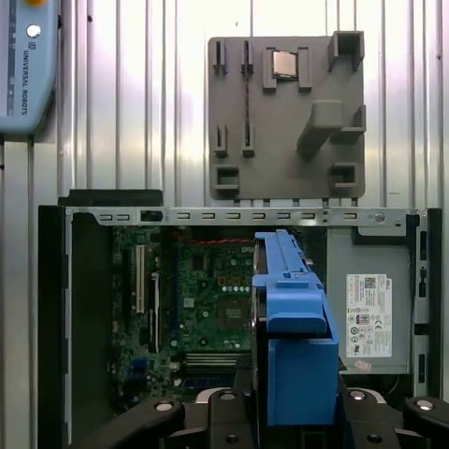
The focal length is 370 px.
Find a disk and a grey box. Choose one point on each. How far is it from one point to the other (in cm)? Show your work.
Disk: pixel (292, 323), depth ≈ 10.8 cm
Grey box: pixel (367, 310), depth ≈ 34.5 cm
Gap in the image plane ≈ 10.2 cm
Depth gap = 34.5 - 10.8 = 23.7 cm
Distance = sqrt(gap in the image plane^2 + depth gap^2) = sqrt(10.2^2 + 23.7^2) = 25.8 cm
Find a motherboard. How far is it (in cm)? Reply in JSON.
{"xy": [209, 299], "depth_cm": 48.4}
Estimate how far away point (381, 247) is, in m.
0.345
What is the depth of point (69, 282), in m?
0.331
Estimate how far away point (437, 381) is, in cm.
33.3
